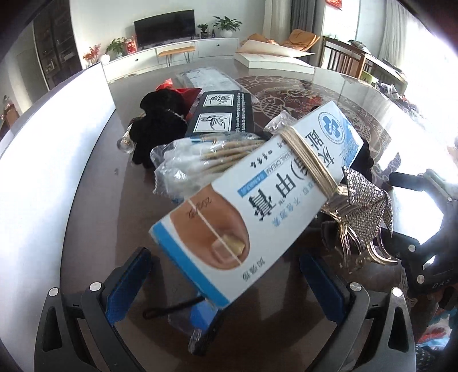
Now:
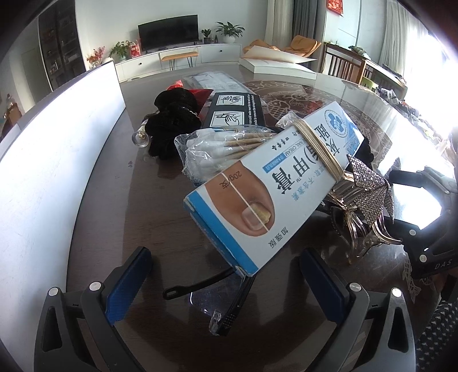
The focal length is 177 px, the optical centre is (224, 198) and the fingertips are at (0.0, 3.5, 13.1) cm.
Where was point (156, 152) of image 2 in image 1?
[139, 160]
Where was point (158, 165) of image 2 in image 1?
[145, 171]
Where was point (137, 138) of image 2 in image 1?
[122, 144]
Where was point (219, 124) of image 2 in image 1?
[204, 128]
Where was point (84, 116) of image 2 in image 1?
[71, 122]
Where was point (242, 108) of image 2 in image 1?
[229, 109]
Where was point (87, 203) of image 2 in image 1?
[78, 210]
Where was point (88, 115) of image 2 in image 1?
[76, 121]
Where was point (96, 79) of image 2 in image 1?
[85, 81]
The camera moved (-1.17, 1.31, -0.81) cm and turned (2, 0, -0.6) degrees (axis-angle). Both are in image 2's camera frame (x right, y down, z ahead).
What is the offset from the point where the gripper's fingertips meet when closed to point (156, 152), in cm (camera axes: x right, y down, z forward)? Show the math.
Same point in image 1: (139, 160)
Lens distortion: too large to triangulate
Depth: about 15.5 cm
Right of the camera: about -6.5 cm
Down from the camera: about -4.4 cm
Offset = (right, down, depth) - fingertips = (-6.5, -4.4, 15.5) - (0.0, 3.5, 13.1) = (-6.5, -7.9, 2.4) cm
Between the fingers? no
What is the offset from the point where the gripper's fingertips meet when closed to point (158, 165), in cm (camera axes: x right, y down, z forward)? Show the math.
Same point in image 1: (145, 171)
Lens distortion: too large to triangulate
Depth: about 16.5 cm
Right of the camera: about -6.6 cm
Down from the camera: about -3.4 cm
Offset = (right, down, depth) - fingertips = (-6.6, -3.4, 16.5) - (0.0, 3.5, 13.1) = (-6.6, -6.9, 3.4) cm
Between the fingers? no
